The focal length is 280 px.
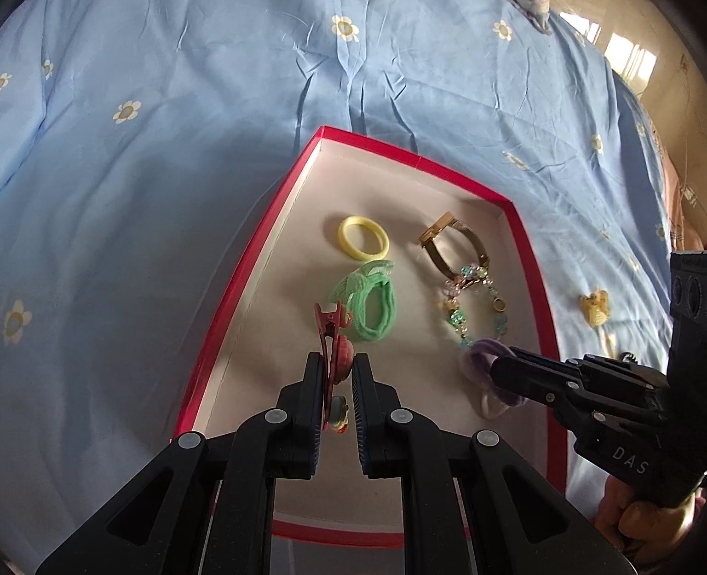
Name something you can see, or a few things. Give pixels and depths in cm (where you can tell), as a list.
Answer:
- green hair tie (373, 305)
- red-rimmed box (529, 273): 21.2 cm
- yellow ring band (364, 237)

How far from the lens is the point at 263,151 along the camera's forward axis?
25.5 centimetres

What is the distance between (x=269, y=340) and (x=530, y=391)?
140 millimetres

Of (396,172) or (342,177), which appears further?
(396,172)

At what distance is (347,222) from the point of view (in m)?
0.196

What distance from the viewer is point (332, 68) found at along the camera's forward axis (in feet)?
1.000

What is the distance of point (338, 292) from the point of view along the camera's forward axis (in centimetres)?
16.4

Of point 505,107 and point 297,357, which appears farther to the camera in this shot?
point 505,107

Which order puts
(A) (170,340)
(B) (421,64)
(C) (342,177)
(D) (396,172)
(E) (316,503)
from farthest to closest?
(B) (421,64), (D) (396,172), (C) (342,177), (A) (170,340), (E) (316,503)

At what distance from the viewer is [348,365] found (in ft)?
0.379

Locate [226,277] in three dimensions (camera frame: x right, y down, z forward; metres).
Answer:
(-0.077, -0.006, 0.159)

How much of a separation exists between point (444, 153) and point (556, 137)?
1.135 ft

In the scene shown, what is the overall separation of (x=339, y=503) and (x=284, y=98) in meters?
0.406

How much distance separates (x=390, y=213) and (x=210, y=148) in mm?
196

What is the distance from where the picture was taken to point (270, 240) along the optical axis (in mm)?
168

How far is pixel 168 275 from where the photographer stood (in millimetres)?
153

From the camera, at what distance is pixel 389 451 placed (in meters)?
0.068

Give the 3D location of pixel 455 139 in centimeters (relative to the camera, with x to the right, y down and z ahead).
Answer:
(14.3, -20.4, 33.7)
